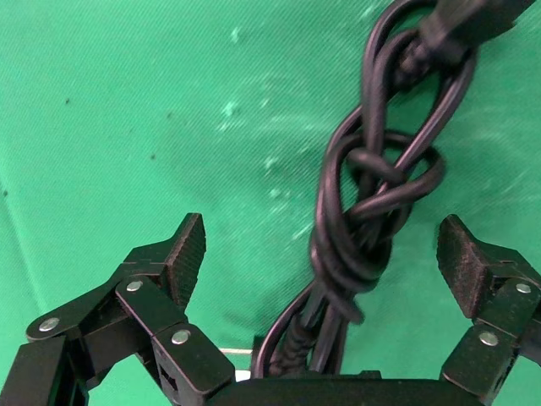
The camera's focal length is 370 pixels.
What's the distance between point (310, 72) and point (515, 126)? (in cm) Roughly 10.0 centimetres.
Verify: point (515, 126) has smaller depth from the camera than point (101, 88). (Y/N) Y.
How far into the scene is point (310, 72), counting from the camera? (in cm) Roughly 17.0 centimetres.
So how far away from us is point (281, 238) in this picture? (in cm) Roughly 20.2 centimetres.
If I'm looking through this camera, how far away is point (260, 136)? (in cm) Roughly 18.5 centimetres.
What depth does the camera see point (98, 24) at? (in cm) Roughly 18.7 centimetres.
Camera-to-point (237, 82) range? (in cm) Roughly 18.0 centimetres.
